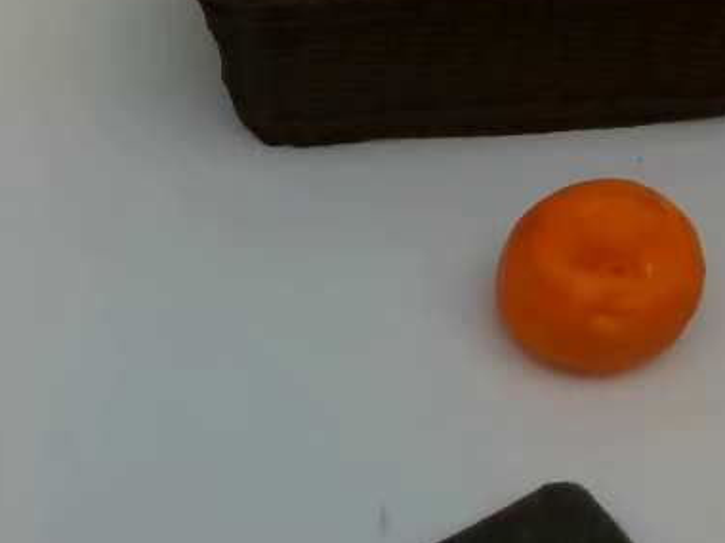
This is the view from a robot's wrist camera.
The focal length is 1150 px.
What width must the gripper clear to close on the orange located at x=603, y=271?
7.4 cm.

distance camera the orange located at x=603, y=271
42.2 cm.

